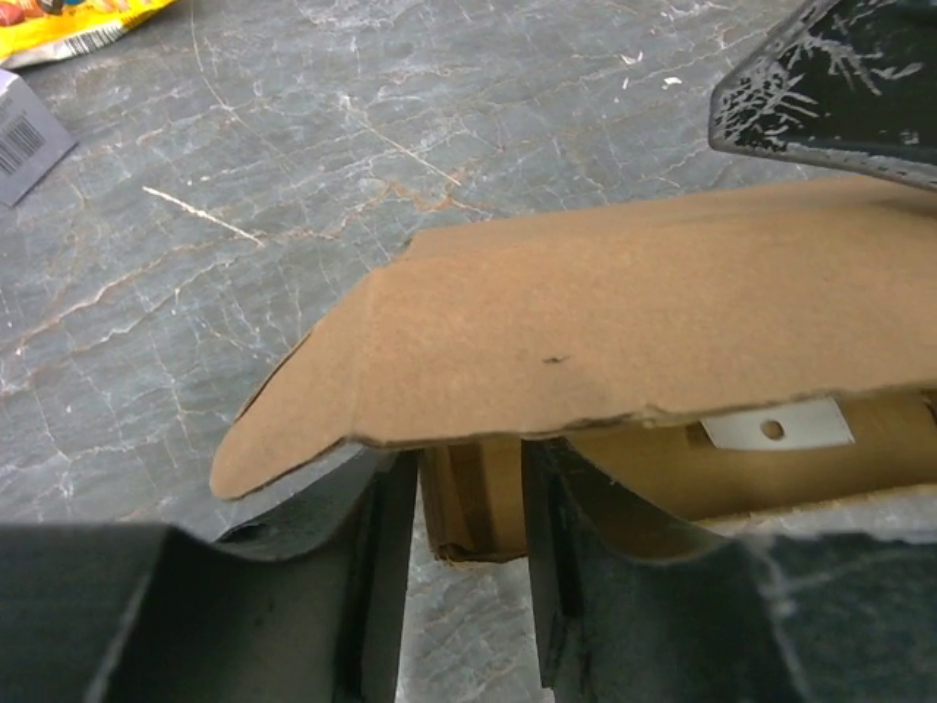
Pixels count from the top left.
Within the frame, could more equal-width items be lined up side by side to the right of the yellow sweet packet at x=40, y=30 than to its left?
yes
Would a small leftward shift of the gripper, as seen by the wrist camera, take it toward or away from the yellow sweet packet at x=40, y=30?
toward
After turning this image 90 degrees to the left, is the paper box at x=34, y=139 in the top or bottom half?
bottom
